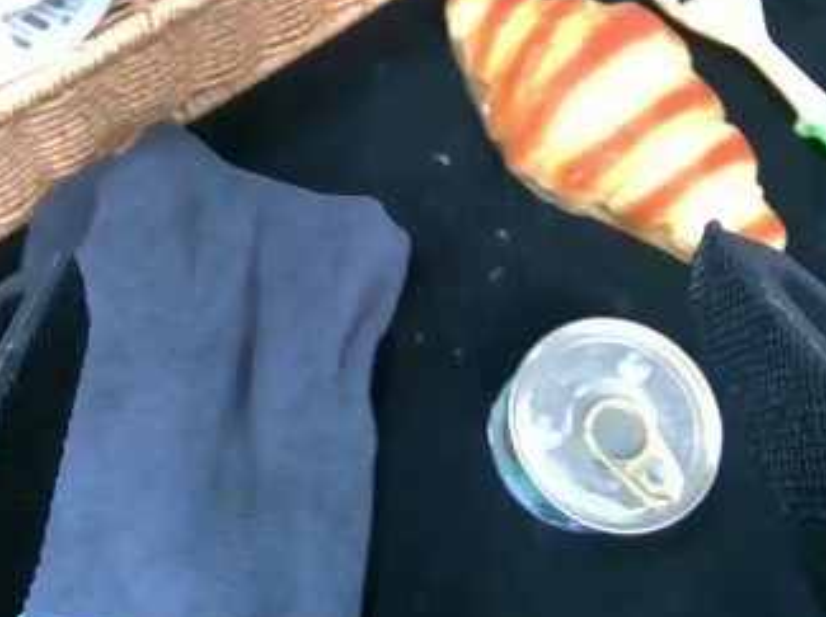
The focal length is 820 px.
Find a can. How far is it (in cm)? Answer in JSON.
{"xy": [606, 420], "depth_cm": 25.3}
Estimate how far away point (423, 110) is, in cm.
32.6
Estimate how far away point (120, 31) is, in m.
0.249
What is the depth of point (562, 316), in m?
0.300
